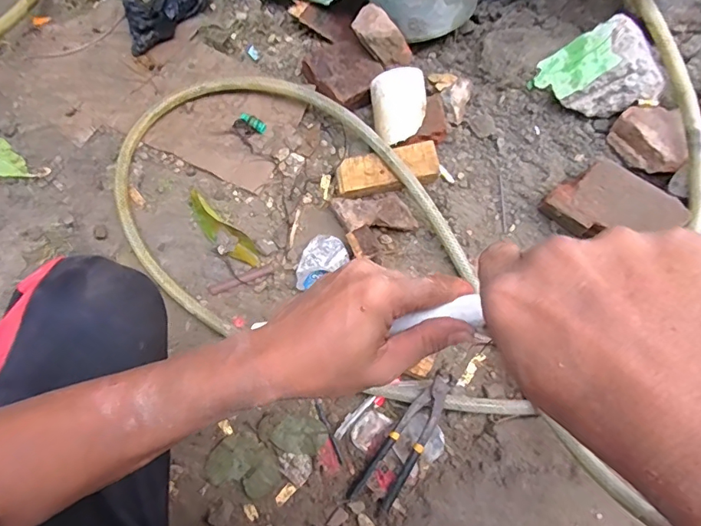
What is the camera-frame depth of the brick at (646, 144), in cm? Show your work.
Opposite edges: (606, 141), (686, 141)
Real span across the line of sight ~ 12.1 cm
Apparent span = 686 - 606 = 80 px
Focal length ~ 480 px
Distance = focal length * real span / apparent span = 480 * 12.1 / 80 = 72.6 cm
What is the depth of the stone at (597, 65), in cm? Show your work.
Opposite edges: (533, 87), (638, 26)
Real span across the line of sight ~ 18.6 cm
Apparent span = sqrt((638 - 533)**2 + (87 - 26)**2) = 121 px
Distance = focal length * real span / apparent span = 480 * 18.6 / 121 = 73.8 cm
